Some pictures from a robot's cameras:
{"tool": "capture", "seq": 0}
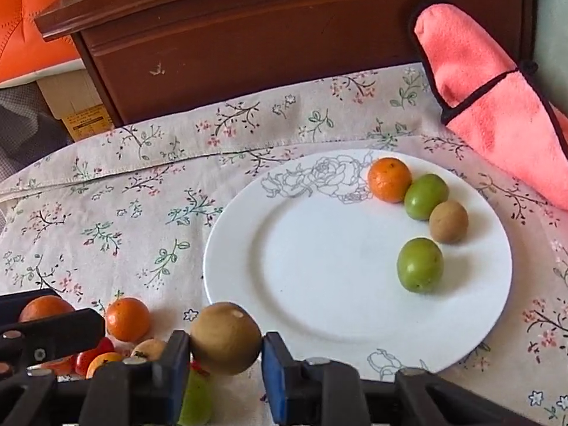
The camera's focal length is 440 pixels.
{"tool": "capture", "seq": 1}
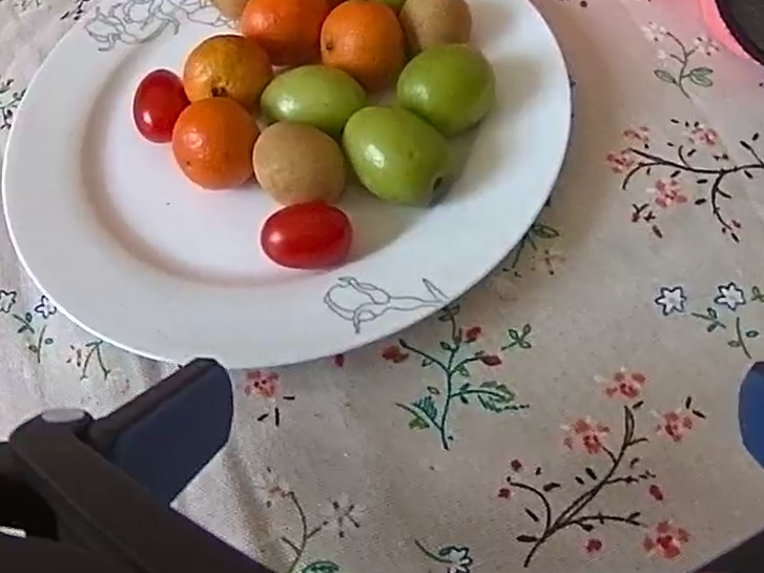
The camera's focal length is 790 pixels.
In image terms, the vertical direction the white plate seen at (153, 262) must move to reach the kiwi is up.
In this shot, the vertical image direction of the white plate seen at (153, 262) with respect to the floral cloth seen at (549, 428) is up.
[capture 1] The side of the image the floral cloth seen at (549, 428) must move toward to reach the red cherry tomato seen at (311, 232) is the left.
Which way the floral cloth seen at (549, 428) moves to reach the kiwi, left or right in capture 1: left.
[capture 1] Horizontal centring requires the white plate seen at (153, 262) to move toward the right.
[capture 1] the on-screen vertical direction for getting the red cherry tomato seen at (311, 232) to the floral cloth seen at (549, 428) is down
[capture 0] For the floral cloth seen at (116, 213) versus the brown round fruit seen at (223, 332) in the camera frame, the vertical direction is up.
